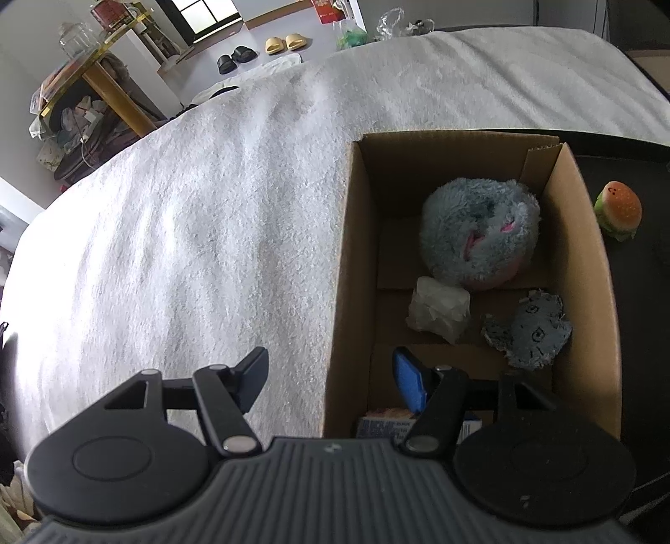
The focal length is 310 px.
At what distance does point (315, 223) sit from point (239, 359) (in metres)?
0.139

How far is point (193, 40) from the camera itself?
2.004m

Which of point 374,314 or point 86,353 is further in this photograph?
point 86,353

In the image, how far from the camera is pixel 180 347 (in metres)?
0.276

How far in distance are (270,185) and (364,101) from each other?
6.36 inches

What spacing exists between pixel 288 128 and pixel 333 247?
7.93 inches

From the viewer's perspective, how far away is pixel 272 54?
1348mm

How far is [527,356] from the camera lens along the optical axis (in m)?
0.153

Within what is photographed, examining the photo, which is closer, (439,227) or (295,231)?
(439,227)

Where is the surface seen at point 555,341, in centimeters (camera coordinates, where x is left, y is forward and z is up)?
(-13.0, 14.4, -3.7)

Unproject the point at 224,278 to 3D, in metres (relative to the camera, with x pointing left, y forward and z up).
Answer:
(0.104, 0.291, 0.000)

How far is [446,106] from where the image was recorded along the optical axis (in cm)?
30.2

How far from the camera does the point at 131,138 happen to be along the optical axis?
3.281 feet

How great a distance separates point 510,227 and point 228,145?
1.246 feet

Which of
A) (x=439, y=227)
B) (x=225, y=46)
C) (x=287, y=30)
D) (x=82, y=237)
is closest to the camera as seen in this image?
(x=439, y=227)

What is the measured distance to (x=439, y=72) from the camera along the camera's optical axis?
330 mm

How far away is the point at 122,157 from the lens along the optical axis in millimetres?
515

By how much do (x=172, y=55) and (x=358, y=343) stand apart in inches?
121.01

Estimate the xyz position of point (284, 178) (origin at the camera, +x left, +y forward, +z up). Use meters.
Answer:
(0.052, 0.327, 0.110)

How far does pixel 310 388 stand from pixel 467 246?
149 mm

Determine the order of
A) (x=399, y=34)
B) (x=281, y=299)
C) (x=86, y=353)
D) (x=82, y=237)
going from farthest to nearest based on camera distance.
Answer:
(x=399, y=34), (x=82, y=237), (x=86, y=353), (x=281, y=299)

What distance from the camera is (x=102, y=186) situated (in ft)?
1.645

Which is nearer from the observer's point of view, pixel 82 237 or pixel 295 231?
pixel 295 231
